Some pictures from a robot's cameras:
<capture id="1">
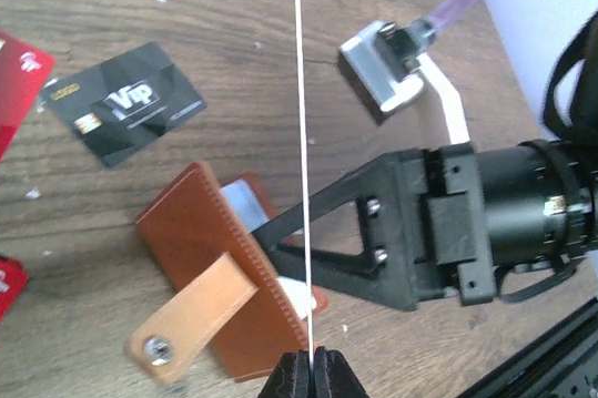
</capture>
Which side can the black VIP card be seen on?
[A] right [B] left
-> [B] left
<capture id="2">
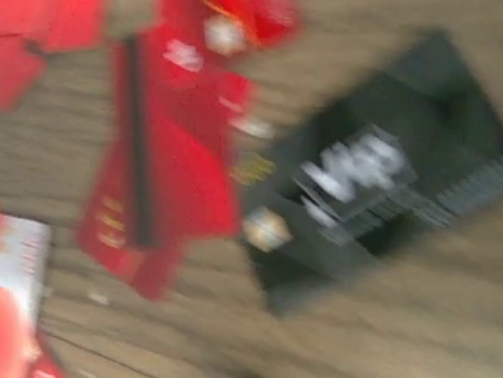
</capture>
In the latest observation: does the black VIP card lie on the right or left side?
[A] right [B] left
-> [A] right
